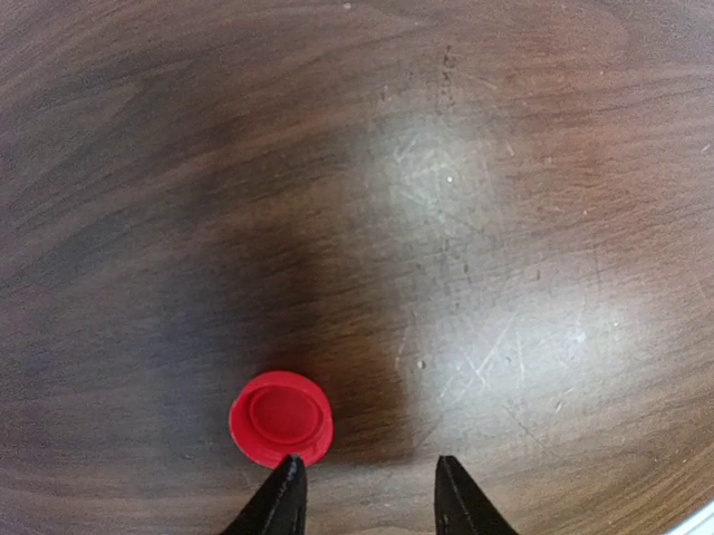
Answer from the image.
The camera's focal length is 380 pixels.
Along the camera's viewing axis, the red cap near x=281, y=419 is 112 mm out.
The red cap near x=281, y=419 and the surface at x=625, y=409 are 134 mm apart.
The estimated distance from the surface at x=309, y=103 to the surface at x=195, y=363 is 90 mm.
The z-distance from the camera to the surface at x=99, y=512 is 117 mm.
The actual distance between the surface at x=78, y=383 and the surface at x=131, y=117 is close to 99 mm.
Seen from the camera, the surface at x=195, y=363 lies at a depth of 111 mm.
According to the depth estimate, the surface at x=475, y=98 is 106 mm from the camera.
